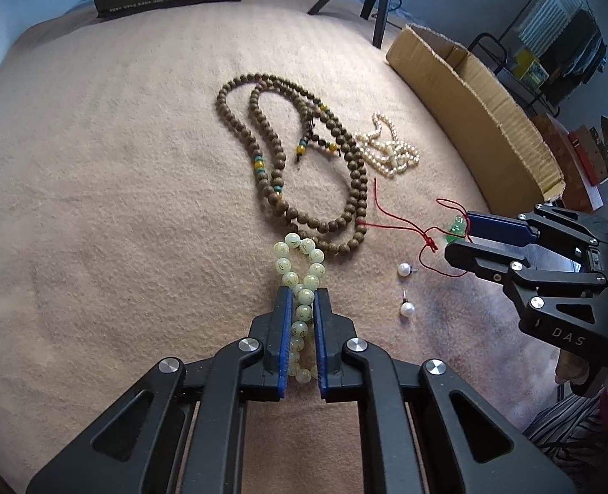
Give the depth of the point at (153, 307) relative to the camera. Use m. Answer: 0.113 meters
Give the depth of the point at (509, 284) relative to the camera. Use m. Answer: 0.107 meters
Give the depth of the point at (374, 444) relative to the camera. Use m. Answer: 0.045 meters
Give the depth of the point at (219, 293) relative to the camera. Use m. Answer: 0.125 meters
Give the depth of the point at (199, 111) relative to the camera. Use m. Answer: 0.157 meters
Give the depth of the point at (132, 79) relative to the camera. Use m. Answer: 0.151 meters
